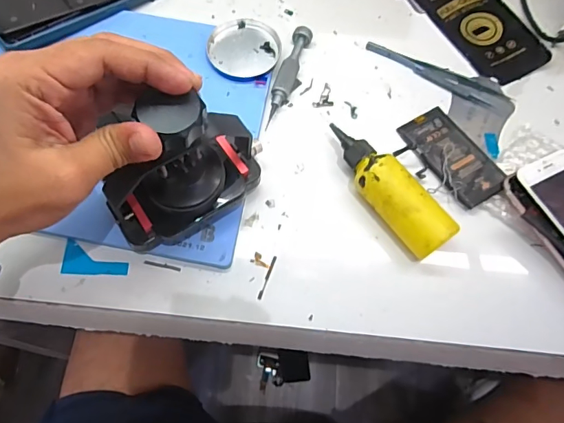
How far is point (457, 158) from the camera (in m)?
0.360
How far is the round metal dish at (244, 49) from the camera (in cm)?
39.7
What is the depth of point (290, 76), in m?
0.384
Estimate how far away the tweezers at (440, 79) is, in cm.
40.3
